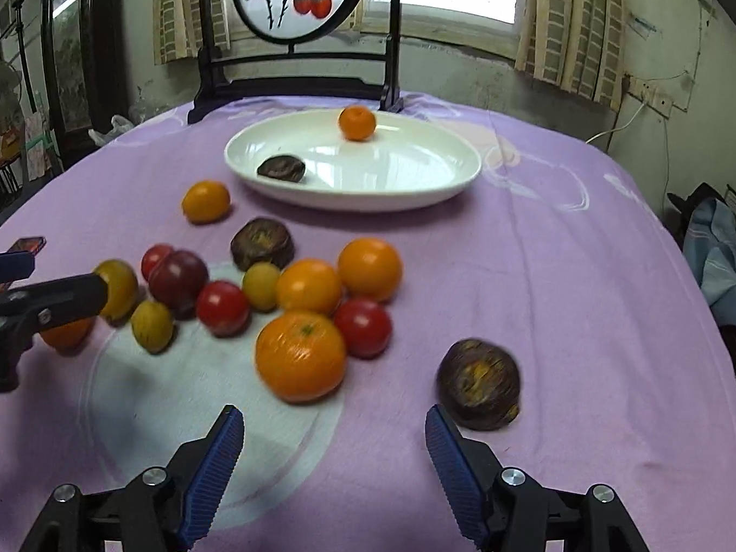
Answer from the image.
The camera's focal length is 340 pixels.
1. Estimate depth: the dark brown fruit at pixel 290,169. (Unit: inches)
~10.3in
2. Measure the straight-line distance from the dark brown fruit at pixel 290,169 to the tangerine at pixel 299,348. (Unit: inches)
~7.3in
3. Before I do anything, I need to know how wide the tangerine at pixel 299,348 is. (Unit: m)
~0.041m
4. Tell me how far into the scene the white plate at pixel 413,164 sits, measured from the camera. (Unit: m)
~0.322m
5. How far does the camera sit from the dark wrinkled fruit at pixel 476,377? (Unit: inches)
~5.6in
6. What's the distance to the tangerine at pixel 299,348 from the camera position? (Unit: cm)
~14.5cm
